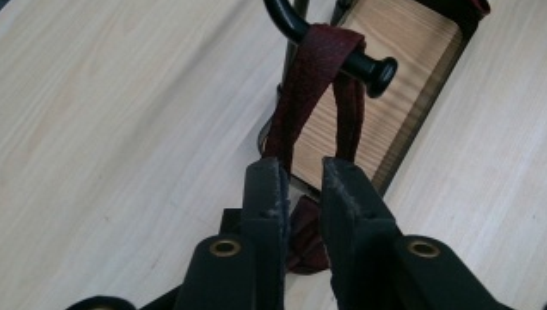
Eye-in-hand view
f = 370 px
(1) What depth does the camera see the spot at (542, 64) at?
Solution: ~0.327 m.
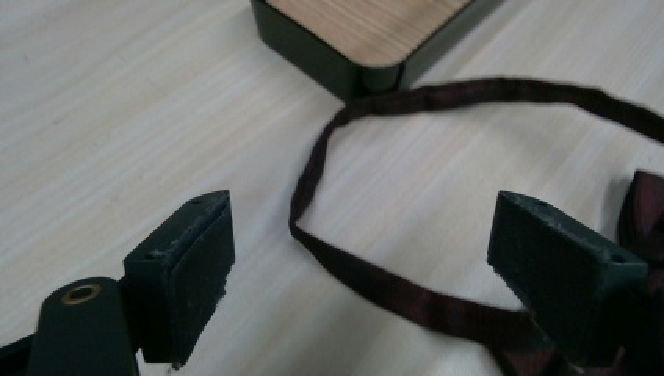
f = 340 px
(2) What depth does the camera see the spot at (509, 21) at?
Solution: ~0.206 m.
